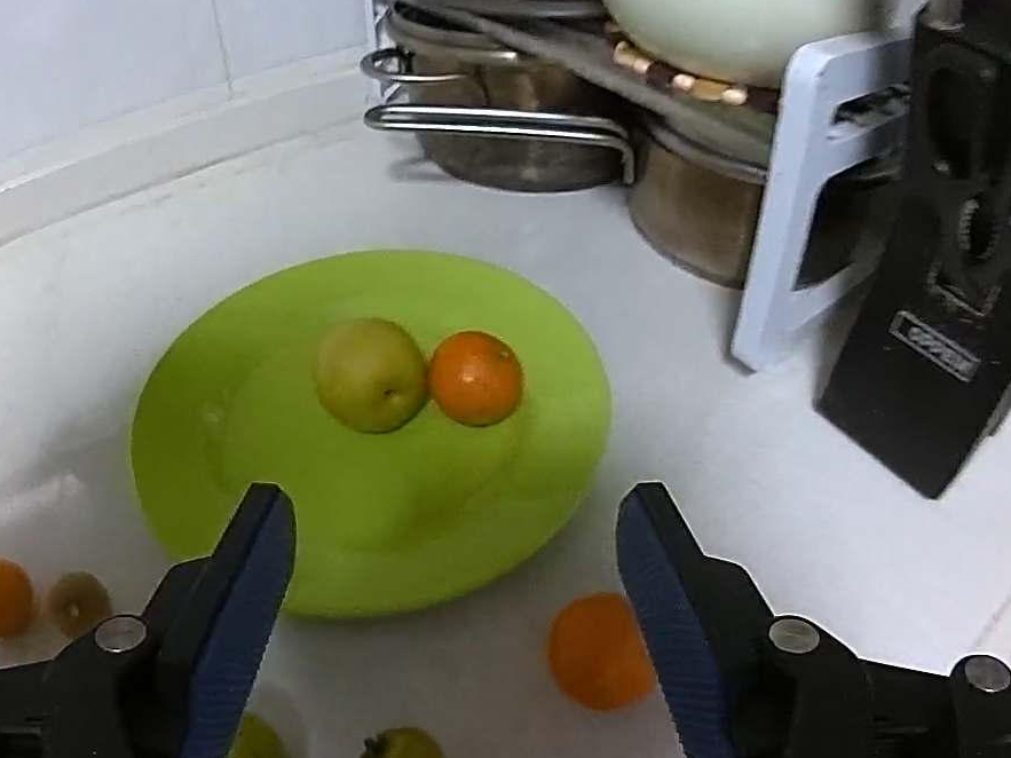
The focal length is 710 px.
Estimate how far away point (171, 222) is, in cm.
48.4
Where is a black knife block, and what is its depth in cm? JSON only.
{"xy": [985, 253], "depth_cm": 21.1}
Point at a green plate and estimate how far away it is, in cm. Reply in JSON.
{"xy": [239, 412], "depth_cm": 32.9}
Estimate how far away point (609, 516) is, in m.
0.28
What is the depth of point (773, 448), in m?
0.30
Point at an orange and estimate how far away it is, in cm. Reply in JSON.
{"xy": [474, 376], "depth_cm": 29.7}
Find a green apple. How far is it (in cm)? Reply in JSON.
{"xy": [369, 376], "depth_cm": 29.4}
